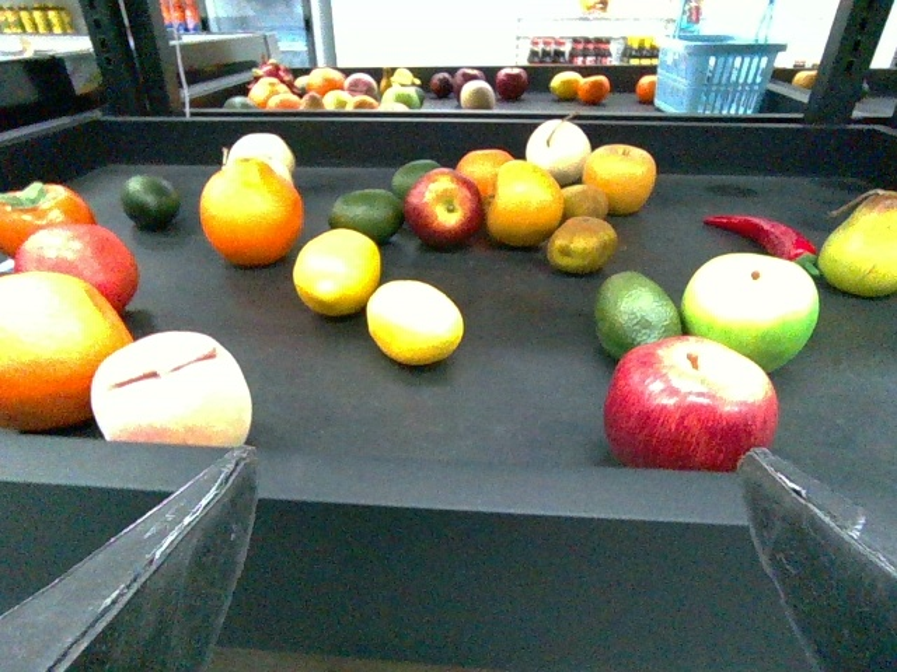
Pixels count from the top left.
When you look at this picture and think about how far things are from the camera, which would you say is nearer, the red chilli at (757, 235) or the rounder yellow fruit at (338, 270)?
The rounder yellow fruit
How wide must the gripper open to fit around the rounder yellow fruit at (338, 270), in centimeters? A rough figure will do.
7 cm
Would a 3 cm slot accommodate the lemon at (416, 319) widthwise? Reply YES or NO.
NO
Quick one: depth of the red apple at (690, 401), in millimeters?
254 mm
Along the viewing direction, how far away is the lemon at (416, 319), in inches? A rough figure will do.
15 in
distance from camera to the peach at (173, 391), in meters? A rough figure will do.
0.27 m
